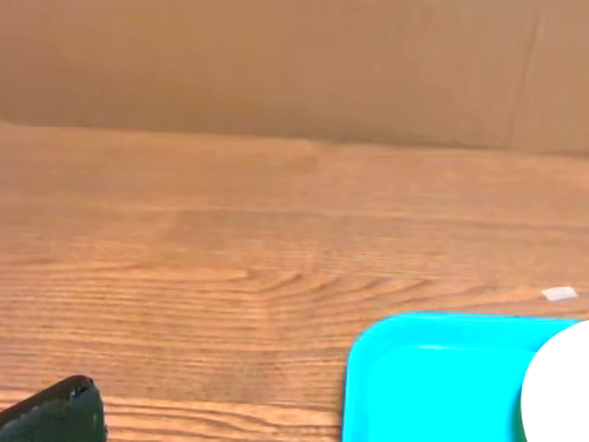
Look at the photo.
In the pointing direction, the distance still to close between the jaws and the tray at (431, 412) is fifteen centimetres.
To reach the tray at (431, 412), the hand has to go right.
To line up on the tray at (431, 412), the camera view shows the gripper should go down.
